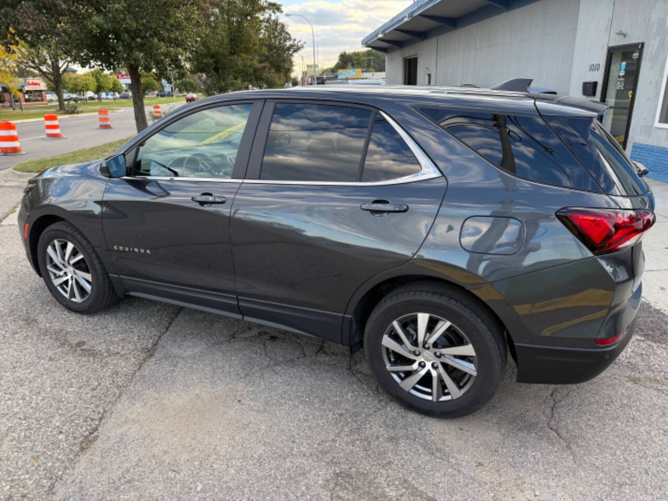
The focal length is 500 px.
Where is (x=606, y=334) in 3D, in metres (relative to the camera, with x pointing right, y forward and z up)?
(1.30, 2.36, -0.40)

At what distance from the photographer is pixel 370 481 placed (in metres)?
2.32

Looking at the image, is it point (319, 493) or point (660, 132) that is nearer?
point (319, 493)

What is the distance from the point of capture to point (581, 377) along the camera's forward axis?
2.47 meters

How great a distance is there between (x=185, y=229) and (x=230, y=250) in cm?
37

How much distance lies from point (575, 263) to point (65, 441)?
2.69 meters

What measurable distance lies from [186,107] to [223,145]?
375mm

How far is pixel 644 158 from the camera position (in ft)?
29.3

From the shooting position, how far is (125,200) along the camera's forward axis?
3.47 m

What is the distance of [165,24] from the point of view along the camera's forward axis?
1098cm

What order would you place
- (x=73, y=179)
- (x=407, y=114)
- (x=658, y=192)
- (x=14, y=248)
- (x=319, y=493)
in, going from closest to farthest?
(x=319, y=493)
(x=407, y=114)
(x=73, y=179)
(x=14, y=248)
(x=658, y=192)

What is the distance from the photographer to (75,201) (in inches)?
146

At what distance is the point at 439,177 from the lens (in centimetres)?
256

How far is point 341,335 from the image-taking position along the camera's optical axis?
2926mm

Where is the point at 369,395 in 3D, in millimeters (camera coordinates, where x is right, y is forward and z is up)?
(212, 2988, -877)

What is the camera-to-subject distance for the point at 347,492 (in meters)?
2.26

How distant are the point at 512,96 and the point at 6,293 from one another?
4454 mm

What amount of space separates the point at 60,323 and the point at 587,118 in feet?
12.8

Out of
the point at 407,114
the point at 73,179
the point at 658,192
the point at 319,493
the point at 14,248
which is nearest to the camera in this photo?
the point at 319,493

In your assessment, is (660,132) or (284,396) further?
(660,132)

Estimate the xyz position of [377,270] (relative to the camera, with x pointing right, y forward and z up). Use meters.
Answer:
(0.23, 2.65, -0.10)

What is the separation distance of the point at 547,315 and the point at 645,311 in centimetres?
234

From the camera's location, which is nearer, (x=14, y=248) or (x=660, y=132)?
(x=14, y=248)
